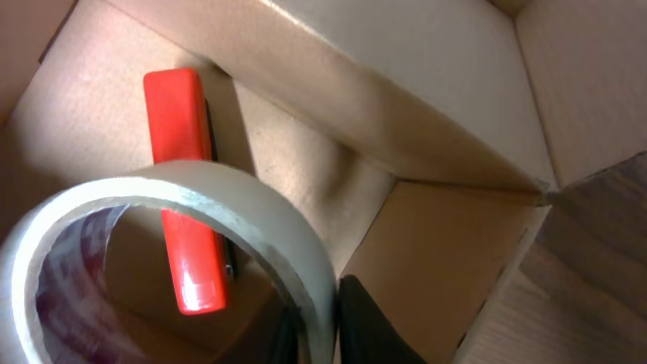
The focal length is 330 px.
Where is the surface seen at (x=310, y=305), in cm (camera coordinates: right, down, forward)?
(-0.2, 2.8, 7.4)

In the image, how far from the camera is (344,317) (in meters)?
0.069

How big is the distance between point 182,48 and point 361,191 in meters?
0.118

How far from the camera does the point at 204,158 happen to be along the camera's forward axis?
0.467 feet

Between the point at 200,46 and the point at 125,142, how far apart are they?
6.3 centimetres

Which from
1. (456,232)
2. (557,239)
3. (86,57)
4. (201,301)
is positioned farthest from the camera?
(557,239)

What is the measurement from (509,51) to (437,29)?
3.6 centimetres

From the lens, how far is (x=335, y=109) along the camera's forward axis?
0.408ft

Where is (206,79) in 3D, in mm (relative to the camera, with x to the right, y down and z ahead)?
(-58, -51, 166)

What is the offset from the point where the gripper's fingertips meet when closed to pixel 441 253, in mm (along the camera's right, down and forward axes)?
(42, -10, 18)

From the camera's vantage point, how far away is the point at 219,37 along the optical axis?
11.8 centimetres

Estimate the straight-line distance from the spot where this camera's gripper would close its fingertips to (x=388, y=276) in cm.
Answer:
4.9

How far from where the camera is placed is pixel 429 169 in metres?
0.131

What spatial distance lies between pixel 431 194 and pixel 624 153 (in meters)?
0.070

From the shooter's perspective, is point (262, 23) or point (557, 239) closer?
point (262, 23)

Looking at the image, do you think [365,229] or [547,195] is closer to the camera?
[547,195]

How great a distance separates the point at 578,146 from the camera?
8.7 cm

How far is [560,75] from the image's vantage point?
0.338 ft

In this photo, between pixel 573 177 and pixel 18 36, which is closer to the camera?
pixel 573 177

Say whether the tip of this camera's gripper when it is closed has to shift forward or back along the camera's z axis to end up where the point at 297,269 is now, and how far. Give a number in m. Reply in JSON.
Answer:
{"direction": "back", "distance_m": 0.021}

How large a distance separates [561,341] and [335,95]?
214 mm

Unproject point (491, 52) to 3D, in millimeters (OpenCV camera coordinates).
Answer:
(59, -44, 111)

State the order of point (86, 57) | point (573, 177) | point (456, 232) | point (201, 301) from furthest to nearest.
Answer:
point (86, 57)
point (201, 301)
point (456, 232)
point (573, 177)

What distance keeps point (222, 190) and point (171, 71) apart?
9.1cm

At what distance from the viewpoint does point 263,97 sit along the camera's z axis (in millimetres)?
170

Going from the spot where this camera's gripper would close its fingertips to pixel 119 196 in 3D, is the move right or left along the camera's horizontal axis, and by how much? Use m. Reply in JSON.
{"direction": "left", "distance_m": 0.043}

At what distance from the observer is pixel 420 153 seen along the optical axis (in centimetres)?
11.9
